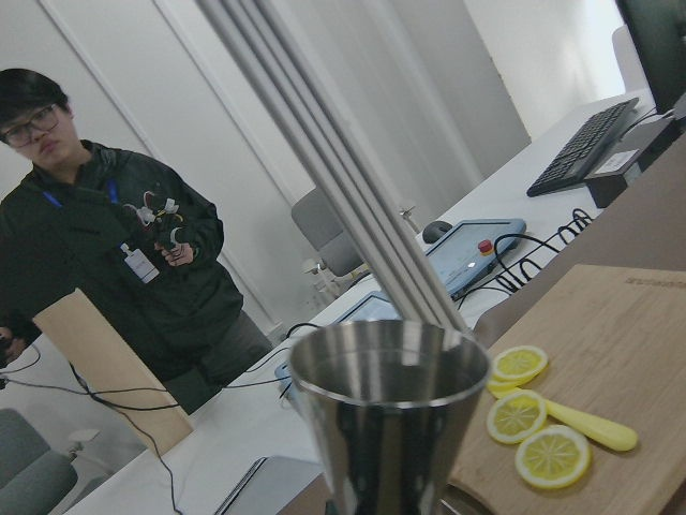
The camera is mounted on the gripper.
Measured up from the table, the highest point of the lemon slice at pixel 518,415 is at 11 cm.
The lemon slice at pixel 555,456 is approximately 6 cm in width.
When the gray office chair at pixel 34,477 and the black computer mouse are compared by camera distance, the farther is the gray office chair.
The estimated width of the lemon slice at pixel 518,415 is 6 cm.
